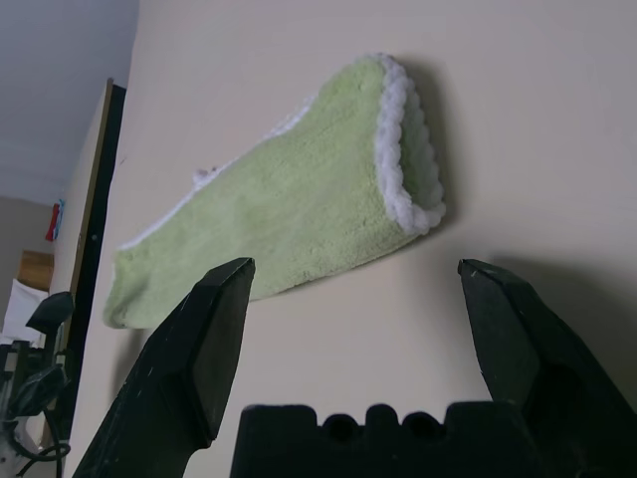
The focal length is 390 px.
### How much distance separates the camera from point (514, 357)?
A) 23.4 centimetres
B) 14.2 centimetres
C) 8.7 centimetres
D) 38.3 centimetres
C

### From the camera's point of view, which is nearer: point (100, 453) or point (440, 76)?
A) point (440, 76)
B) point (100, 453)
B

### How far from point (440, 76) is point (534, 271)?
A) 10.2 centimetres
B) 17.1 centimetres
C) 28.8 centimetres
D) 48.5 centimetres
A

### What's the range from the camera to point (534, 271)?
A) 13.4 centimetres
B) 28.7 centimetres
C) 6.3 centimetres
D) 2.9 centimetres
A

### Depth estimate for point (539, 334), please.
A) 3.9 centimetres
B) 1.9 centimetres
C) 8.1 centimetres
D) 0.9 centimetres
C

